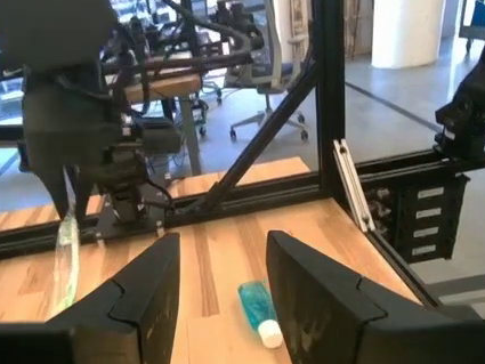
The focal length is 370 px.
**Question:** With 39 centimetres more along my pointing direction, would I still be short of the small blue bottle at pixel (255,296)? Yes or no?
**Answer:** no

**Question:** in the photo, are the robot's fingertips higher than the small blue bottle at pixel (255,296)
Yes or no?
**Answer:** yes

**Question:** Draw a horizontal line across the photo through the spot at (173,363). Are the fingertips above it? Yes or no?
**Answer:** yes

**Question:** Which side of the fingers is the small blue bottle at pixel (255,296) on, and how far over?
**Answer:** 6.5 centimetres to the right

